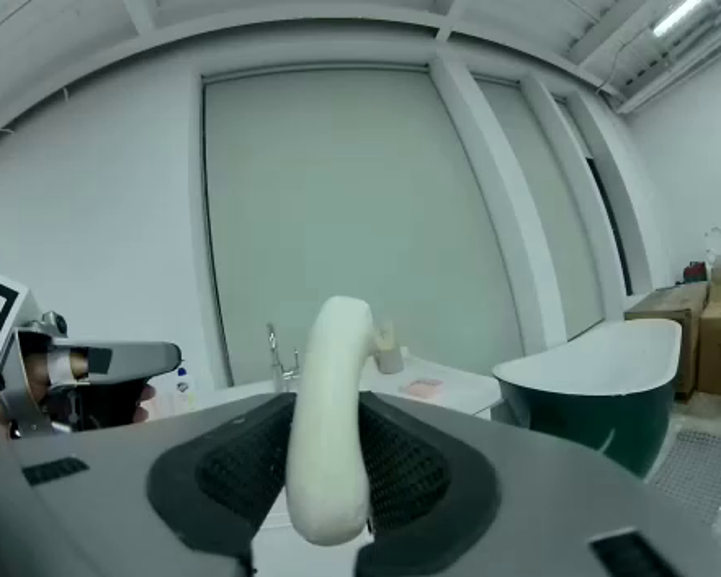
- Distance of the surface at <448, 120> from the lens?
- about 59.2 inches
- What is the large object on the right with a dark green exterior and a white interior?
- A freestanding bathtub
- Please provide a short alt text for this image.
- A gripper holds a pale, curved object in a white room with bathroom fixtures.
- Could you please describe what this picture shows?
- A wide-angle view from a gripper shows its dark, textured fingers around a pale, curved object in a white room with a counter, a faucet, tall covered windows and a bathtub.
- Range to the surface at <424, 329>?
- about 48.1 inches
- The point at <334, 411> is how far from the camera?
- about 3.7 inches
